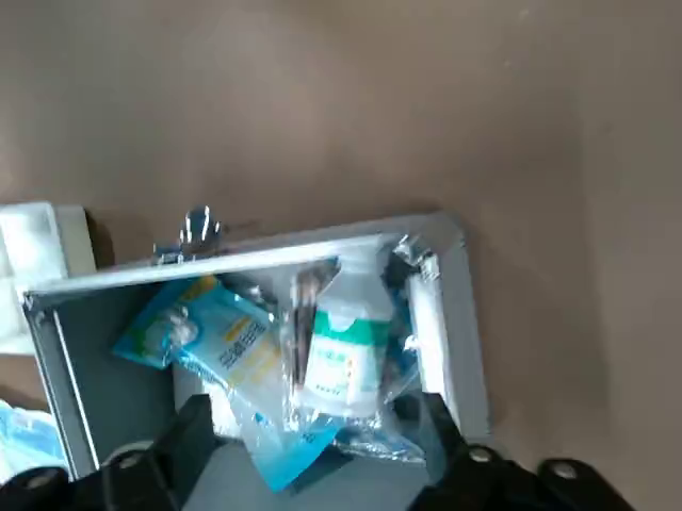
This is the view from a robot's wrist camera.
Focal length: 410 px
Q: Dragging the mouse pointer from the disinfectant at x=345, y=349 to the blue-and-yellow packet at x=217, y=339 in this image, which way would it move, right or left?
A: left
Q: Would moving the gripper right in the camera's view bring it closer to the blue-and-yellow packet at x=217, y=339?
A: no
